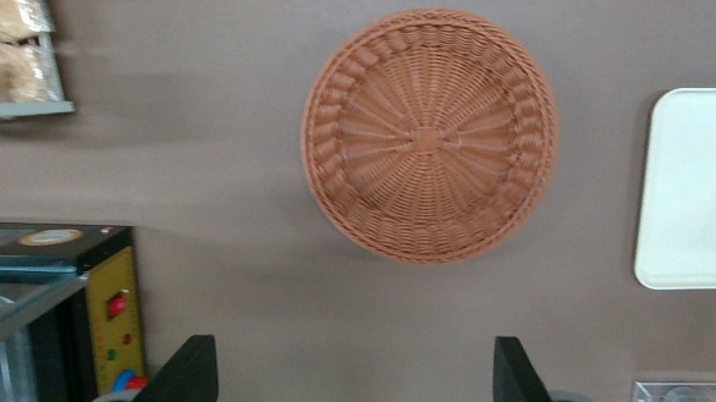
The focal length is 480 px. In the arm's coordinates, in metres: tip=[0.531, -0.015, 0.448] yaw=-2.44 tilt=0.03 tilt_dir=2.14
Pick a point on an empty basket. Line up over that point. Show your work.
Empty basket: pixel (428, 135)
Going straight down, the gripper lands at: (383, 167)
Error right in the image ≈ 0.056 m
Error up in the image ≈ 0.039 m
Image right, in the arm's axes = (cos(yaw), sin(yaw)) = (cos(-2.44), sin(-2.44)) = (-0.764, -0.645)
Image up, in the arm's axes = (-sin(yaw), cos(yaw)) = (0.645, -0.764)
Move = error right × image right + error up × image up = 0.056 × (-0.764, -0.645) + 0.039 × (0.645, -0.764) = (-0.018, -0.066) m
Target = tip + move = (0.531, -0.015) + (-0.018, -0.066) = (0.513, -0.081) m
Length of the move = √((-0.018)² + (-0.066)²) = 0.068 m
Lined up already (within 0.02 m)? 0.068 ≥ 0.02, so no
